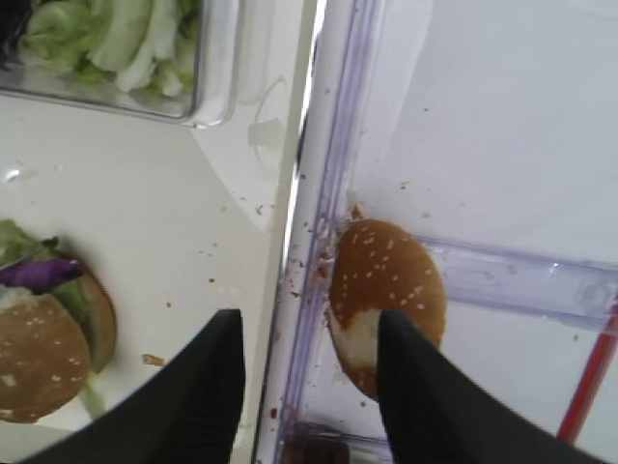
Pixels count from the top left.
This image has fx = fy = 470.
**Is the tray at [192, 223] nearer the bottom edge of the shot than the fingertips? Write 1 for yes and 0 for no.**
0.

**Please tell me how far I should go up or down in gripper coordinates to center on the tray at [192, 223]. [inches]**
It's 0.9 in down.

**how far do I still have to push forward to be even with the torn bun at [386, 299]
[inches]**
2.6 in more.

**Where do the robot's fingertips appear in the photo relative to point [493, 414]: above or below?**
In the photo, the robot's fingertips are above point [493, 414].

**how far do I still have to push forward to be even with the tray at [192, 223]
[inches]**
5.4 in more.

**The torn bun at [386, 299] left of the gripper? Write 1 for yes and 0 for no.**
0

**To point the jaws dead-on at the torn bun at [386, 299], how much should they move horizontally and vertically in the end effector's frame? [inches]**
Shift 1.2 in right and 1.0 in down.

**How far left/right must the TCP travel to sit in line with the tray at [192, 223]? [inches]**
From here, 2.5 in left.

